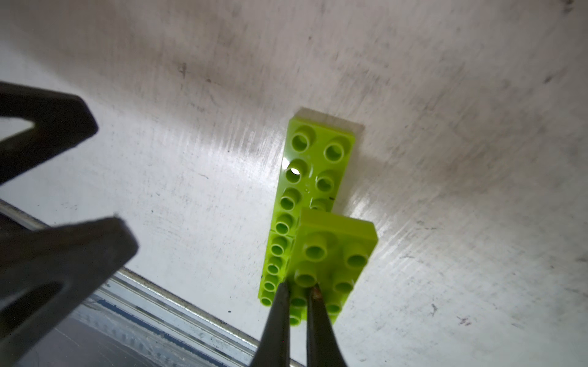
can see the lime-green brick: Y.
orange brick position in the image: Not in frame.
